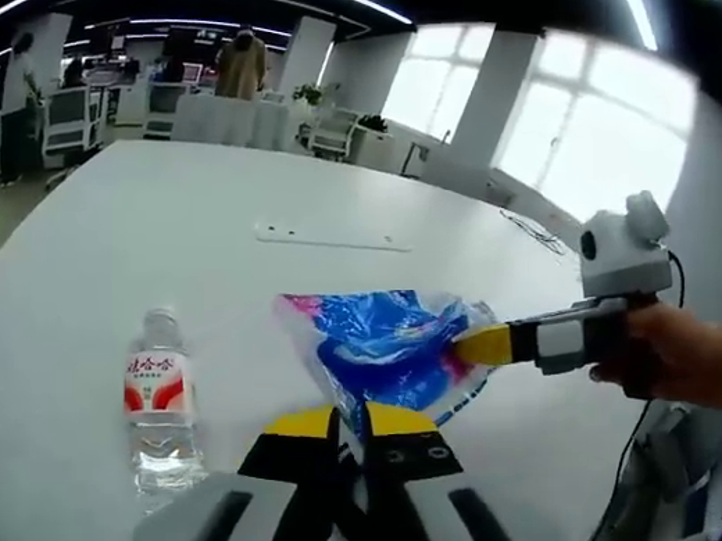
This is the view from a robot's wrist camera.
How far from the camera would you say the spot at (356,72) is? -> 4832 mm
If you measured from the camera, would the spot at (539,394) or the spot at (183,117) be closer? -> the spot at (539,394)
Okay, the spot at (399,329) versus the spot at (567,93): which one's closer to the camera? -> the spot at (399,329)
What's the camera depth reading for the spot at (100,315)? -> 207 mm
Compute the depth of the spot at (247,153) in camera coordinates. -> 815 mm
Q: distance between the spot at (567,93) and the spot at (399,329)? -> 2954 mm
